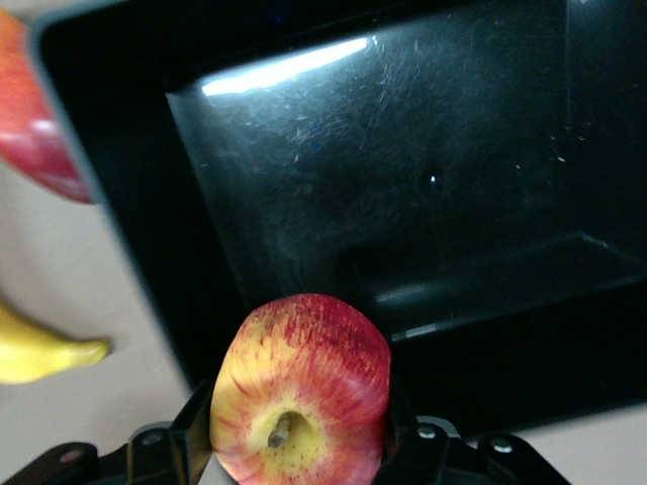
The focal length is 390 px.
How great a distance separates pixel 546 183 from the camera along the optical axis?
0.845 feet

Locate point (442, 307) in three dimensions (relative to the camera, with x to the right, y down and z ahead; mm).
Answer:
(84, 44, 285)

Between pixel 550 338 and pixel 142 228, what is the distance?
0.252 meters

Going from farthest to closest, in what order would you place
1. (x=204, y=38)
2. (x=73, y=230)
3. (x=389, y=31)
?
(x=73, y=230)
(x=389, y=31)
(x=204, y=38)

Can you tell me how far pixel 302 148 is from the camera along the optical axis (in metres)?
0.248

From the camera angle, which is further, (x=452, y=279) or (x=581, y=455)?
(x=581, y=455)

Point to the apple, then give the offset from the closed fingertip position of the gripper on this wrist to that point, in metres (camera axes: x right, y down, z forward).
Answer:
[300,388], offset (0.002, -0.019, -0.046)

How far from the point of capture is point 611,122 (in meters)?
0.246

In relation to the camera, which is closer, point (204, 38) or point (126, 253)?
point (126, 253)

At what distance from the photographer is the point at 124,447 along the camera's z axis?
4.33 inches

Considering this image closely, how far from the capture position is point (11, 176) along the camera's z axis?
0.252m

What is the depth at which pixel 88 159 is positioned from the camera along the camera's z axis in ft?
0.516

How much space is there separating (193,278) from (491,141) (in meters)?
0.201

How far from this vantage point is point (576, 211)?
0.865 feet

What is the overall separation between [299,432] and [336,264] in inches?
6.10

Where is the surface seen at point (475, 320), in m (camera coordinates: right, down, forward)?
(0.110, 0.054, 0.288)

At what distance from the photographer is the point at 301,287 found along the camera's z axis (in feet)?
0.912

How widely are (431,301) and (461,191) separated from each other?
81mm
